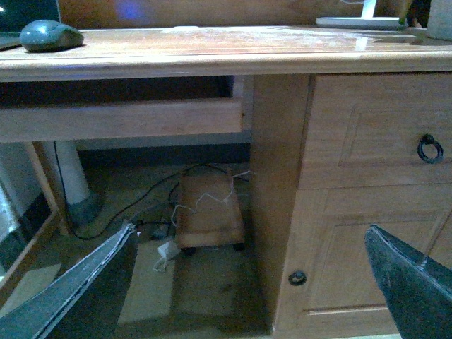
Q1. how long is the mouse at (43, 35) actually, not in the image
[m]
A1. 0.085

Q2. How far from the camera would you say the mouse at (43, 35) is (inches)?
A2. 15.0

